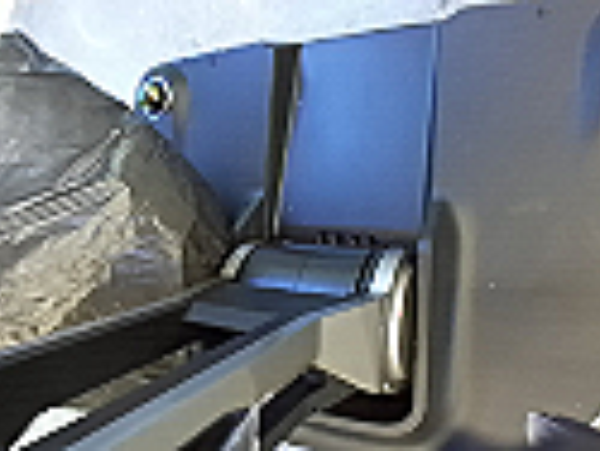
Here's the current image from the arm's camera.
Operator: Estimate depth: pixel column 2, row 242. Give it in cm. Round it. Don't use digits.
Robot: Thirty-three centimetres.
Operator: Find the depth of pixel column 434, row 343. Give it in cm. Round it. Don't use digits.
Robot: Thirty-seven centimetres.
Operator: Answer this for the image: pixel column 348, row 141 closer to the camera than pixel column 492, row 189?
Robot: No.
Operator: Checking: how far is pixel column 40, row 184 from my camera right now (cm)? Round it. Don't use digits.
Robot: Thirty-four centimetres.
